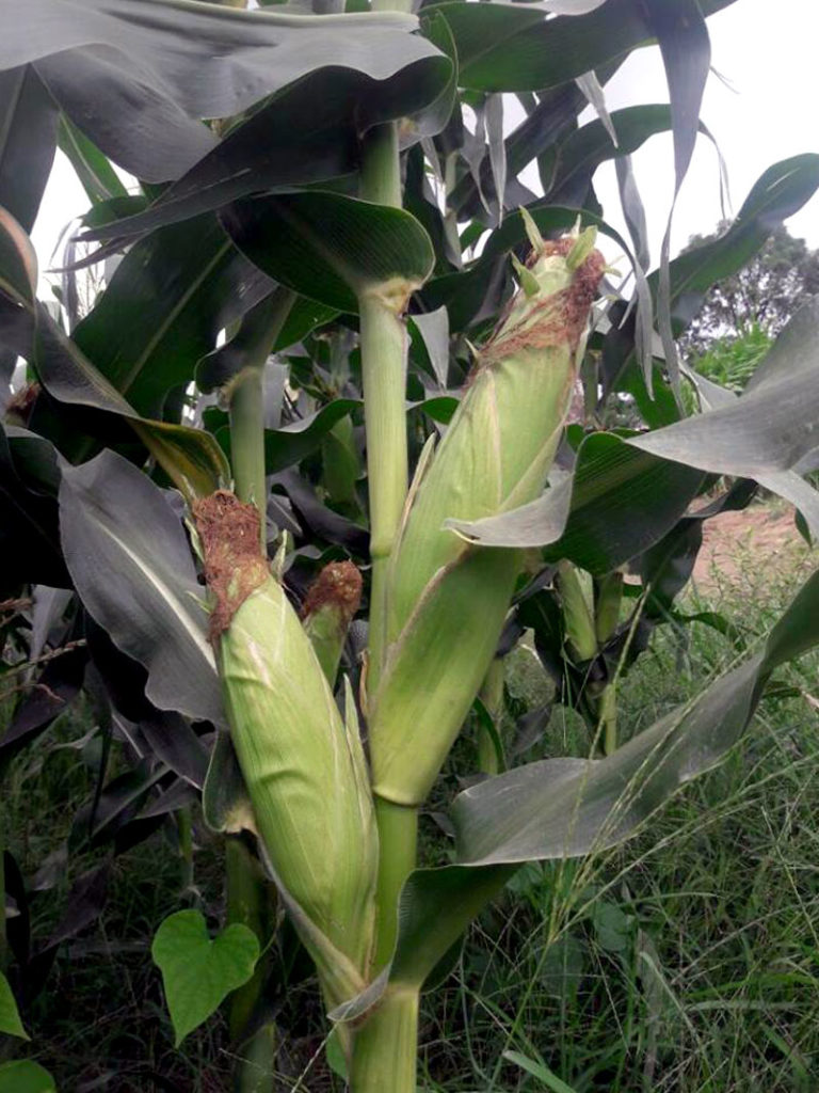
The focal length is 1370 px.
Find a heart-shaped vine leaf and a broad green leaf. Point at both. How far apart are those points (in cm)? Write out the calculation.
Heart-shaped vine leaf: pixel (199, 966), depth ≈ 72.4 cm
Broad green leaf: pixel (289, 142), depth ≈ 70.0 cm
Offset in the image plane ≈ 43.1 cm
Depth offset = 72.4 - 70.0 = 2.4 cm
Total distance = sqrt(offset in the image plane^2 + depth offset^2) = sqrt(43.1^2 + 2.4^2) = 43.2 cm
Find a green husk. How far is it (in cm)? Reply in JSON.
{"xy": [474, 489], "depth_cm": 66.4}
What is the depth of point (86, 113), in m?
0.711
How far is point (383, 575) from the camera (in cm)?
68.9
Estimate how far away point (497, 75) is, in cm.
77.8
